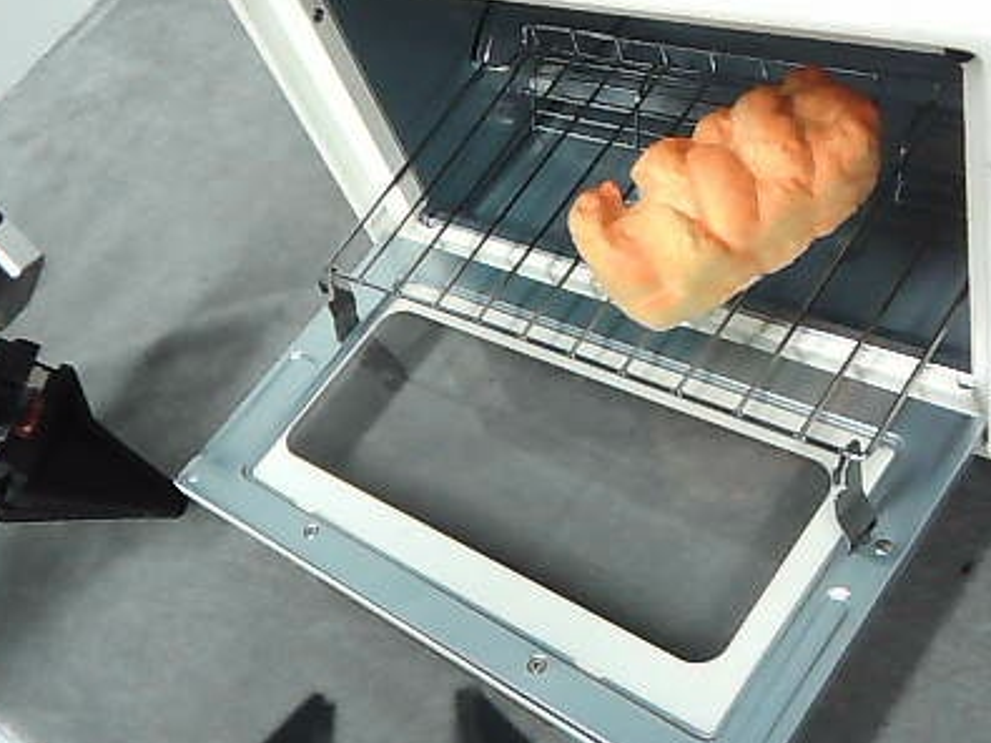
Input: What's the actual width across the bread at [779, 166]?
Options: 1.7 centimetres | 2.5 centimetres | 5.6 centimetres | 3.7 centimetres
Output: 5.6 centimetres
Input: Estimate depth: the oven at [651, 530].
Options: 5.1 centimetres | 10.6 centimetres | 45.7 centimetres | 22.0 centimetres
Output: 45.7 centimetres
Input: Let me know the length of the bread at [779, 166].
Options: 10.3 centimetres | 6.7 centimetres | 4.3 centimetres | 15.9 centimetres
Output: 10.3 centimetres
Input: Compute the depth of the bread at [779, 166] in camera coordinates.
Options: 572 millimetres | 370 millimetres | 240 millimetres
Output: 370 millimetres
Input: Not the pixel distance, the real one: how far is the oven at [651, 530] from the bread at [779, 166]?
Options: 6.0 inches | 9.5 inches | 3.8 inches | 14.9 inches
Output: 6.0 inches
